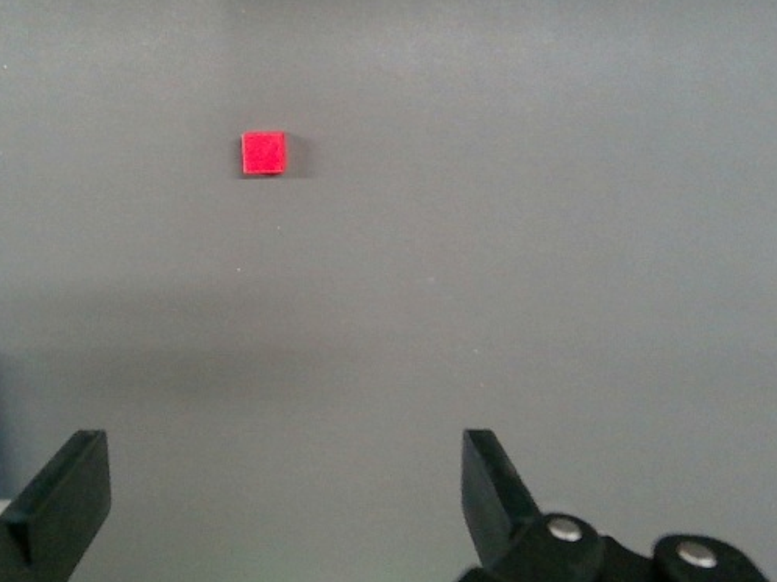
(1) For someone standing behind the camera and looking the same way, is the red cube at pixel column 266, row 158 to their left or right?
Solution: left
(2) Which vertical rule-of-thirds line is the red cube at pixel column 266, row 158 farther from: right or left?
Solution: right
